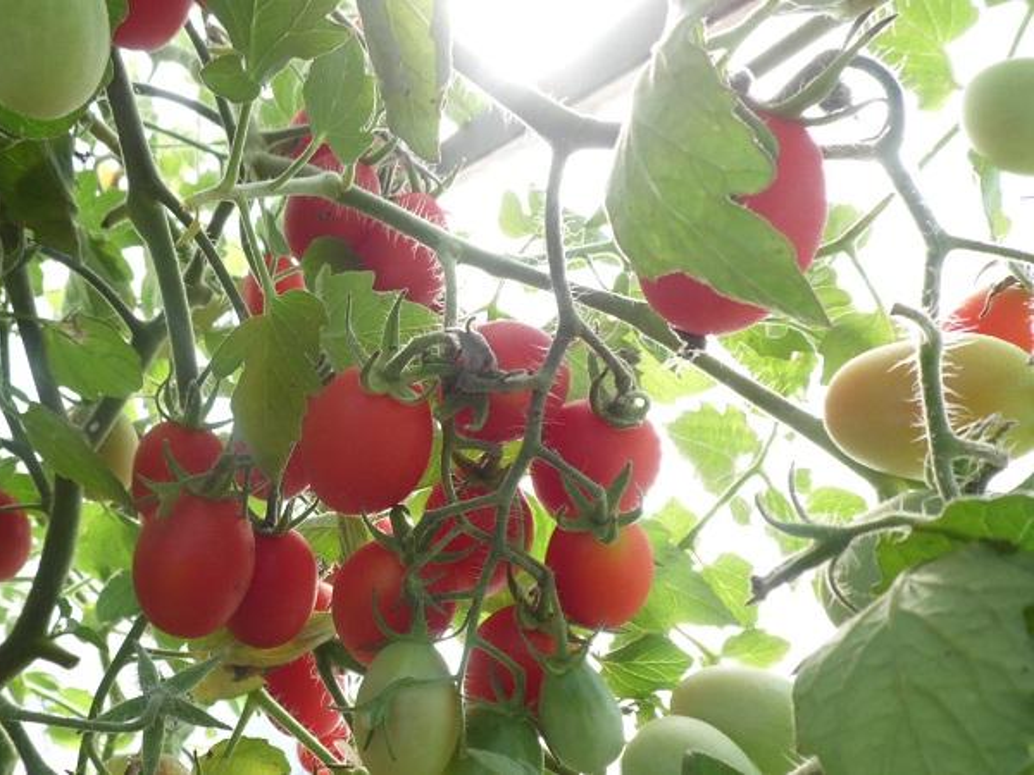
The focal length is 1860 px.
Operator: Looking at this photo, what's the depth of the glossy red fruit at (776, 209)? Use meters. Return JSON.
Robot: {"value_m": 0.337}
